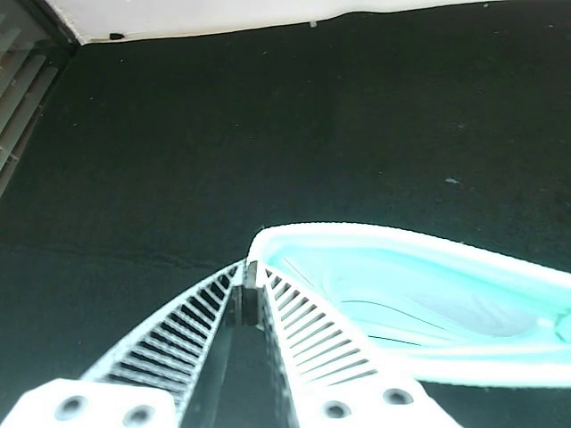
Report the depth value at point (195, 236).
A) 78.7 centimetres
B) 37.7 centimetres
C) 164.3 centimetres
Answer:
B) 37.7 centimetres
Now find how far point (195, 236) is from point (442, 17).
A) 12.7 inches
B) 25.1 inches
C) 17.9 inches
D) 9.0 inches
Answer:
A) 12.7 inches
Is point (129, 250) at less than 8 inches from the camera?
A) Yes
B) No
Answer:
B) No
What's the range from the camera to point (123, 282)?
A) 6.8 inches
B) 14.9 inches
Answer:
B) 14.9 inches
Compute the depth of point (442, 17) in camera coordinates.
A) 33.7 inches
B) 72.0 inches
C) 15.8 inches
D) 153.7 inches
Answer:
C) 15.8 inches
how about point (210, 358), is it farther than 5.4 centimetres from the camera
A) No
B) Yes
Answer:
B) Yes
